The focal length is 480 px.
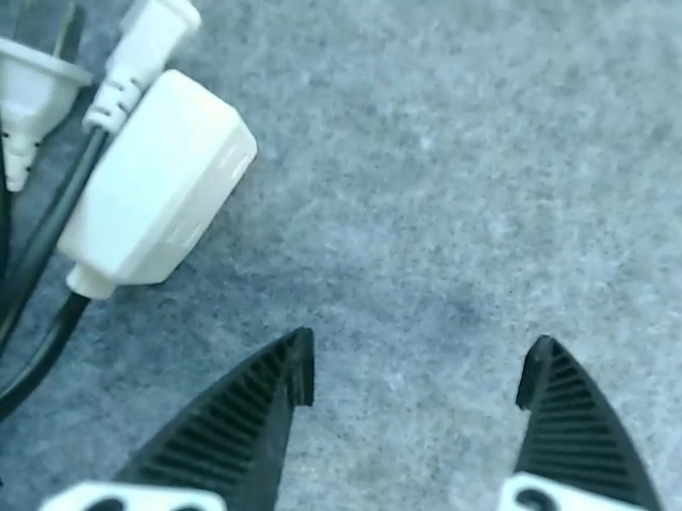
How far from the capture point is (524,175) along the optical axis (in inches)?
5.31

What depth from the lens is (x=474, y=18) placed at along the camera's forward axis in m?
0.137

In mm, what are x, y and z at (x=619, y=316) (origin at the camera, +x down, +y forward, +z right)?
(17, 134, 74)

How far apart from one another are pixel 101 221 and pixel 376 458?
3.60 inches

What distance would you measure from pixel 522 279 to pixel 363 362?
50mm

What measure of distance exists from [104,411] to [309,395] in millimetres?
58

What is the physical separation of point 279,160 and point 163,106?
0.117 ft

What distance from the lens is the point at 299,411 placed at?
131 mm

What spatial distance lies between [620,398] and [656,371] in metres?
0.013

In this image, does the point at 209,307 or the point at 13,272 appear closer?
the point at 13,272

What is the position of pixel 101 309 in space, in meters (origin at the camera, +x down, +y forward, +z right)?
(0.014, 0.130, -0.068)

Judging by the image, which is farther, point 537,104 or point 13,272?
point 537,104

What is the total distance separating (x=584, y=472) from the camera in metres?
0.080

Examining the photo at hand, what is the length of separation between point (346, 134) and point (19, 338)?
0.104m

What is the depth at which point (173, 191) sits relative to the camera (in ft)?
0.342

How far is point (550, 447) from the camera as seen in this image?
86mm

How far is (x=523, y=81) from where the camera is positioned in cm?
13.6

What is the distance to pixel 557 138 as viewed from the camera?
136 mm

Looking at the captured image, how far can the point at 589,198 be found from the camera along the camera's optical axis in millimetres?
135

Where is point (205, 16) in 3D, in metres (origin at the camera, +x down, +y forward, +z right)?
(-0.067, 0.135, -0.041)

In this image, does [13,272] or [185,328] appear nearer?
[13,272]
